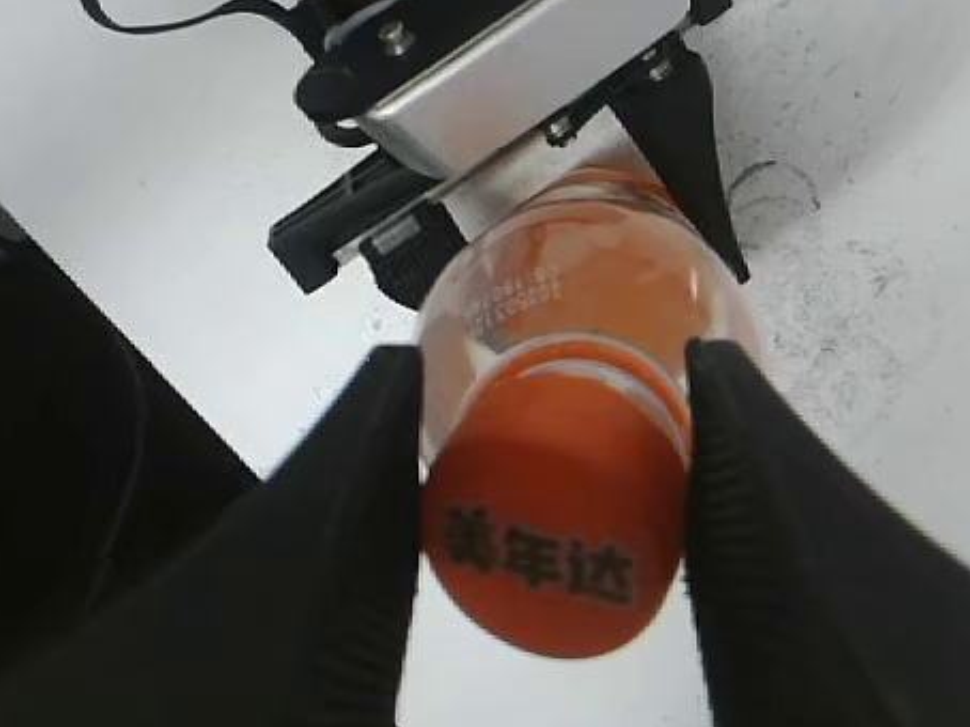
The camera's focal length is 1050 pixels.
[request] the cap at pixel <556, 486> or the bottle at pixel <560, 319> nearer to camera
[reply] The cap.
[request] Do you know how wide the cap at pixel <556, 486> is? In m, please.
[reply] 0.027 m.
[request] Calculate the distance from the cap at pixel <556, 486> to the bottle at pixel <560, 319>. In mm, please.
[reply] 37 mm.
